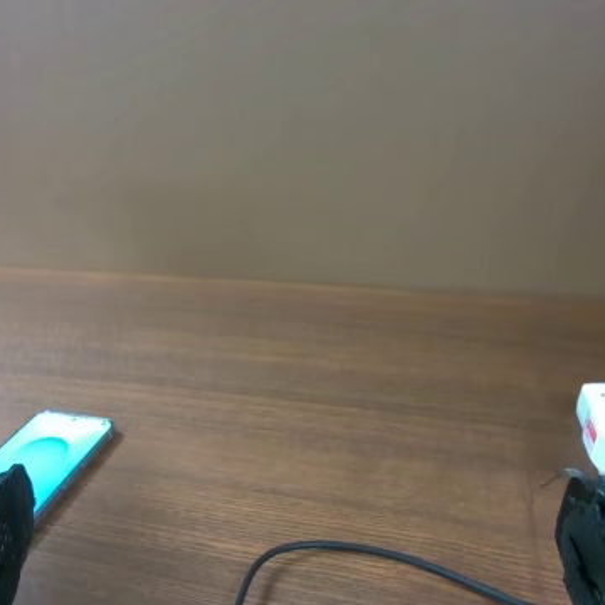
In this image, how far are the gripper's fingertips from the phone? 341 mm
